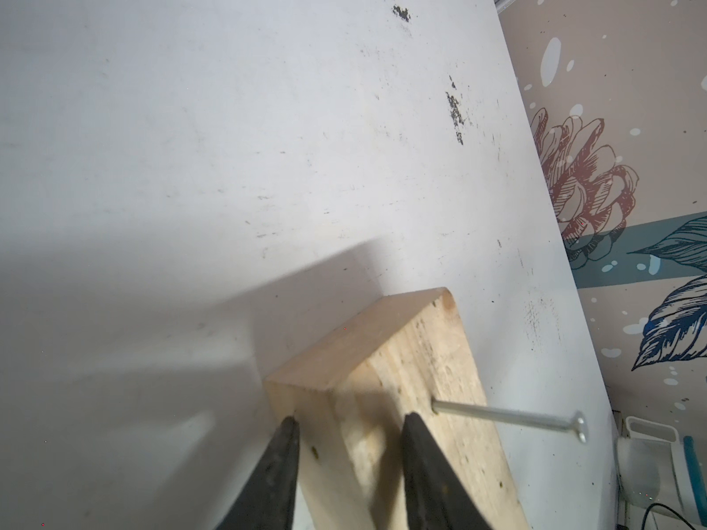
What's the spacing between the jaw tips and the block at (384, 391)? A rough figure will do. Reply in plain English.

From the fingertips, the distance to the block at (384, 391) comes to 2 cm.

